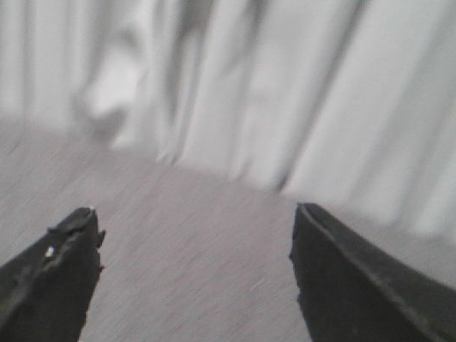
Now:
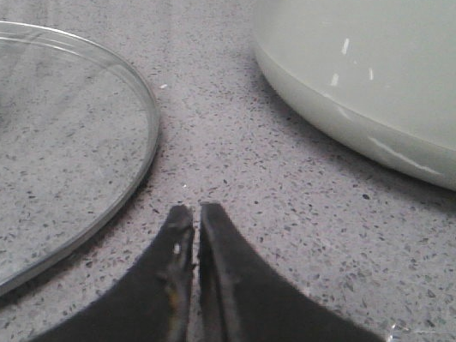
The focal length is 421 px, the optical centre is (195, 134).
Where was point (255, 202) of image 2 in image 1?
out of view
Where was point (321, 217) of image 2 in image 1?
out of view
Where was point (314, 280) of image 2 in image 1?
out of view
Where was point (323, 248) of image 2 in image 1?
out of view
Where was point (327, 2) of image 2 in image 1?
out of view
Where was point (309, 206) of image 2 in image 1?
out of view
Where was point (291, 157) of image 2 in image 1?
out of view
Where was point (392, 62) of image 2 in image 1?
out of view
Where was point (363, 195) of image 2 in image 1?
out of view
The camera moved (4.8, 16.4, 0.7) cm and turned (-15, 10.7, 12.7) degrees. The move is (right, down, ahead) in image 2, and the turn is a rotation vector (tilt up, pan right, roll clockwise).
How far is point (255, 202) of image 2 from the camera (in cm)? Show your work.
Same point in image 1: out of view, so can't triangulate
Estimated depth ≈ 19.4 cm
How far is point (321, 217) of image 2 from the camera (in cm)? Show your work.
Same point in image 1: out of view, so can't triangulate
Estimated depth ≈ 19.0 cm
